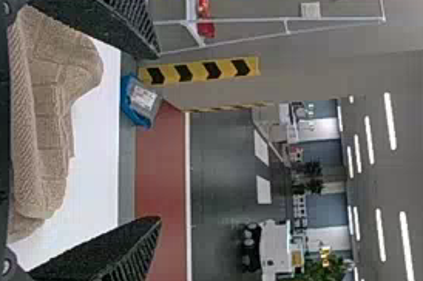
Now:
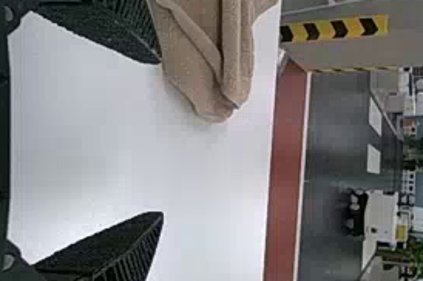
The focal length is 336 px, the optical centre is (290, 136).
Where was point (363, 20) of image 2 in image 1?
[235, 62]
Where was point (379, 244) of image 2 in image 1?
[277, 274]
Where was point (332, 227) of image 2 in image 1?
[227, 268]
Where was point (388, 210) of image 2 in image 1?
[282, 240]
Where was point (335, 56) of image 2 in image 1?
[212, 96]
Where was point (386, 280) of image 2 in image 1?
out of view
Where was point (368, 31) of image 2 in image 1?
[240, 72]
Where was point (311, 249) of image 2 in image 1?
out of view
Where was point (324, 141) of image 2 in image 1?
[211, 179]
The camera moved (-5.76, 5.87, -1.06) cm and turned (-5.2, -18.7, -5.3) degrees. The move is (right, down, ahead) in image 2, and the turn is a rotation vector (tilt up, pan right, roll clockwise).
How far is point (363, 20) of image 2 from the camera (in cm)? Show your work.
In image 1: (235, 62)
Lens distortion: small
Corrected for the turn = (235, 62) rotated by (5.2, 18.7, 5.3) degrees = (354, 29)
Shift in x = 354 − 363 = -9 px, too small to triangulate
Estimated depth ≈ 210.2 cm
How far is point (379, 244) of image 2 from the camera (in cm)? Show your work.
In image 1: (277, 274)
Lens distortion: small
Corrected for the turn = (277, 274) rotated by (5.2, 18.7, 5.3) degrees = (376, 247)
Shift in x = 376 − 379 = -3 px, too small to triangulate
Estimated depth ≈ 808.1 cm
